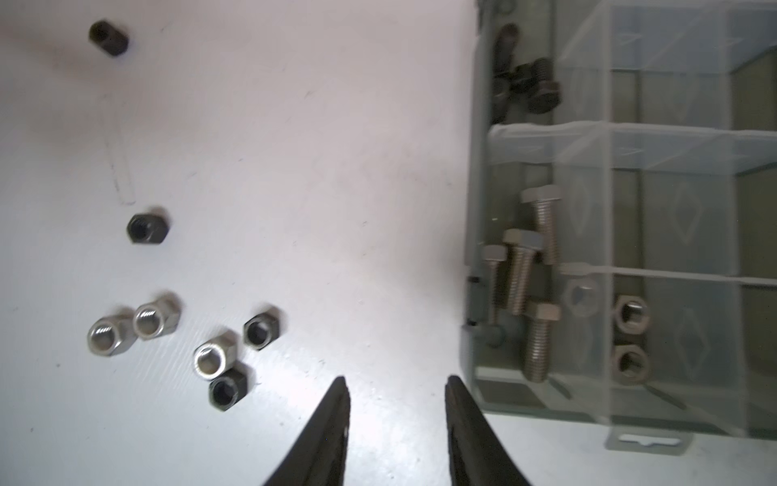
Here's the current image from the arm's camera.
To extend this photo's scene beyond the gripper, continuing away from the silver screw at 524,240, should I add canvas on the left or right edge?

left

If I drag the silver nut at 111,336 straight away from the dark nut at 228,389, which way does it move in the image, left or right?

left

To stack the silver nut at 111,336 on top of the dark nut at 228,389, which way across the picture must the silver nut at 111,336 be moved, left or right?

right

Cropping in from just one edge, from which edge, bottom or top, would the silver screw at 524,240 survive longer than the dark nut at 228,389?

bottom

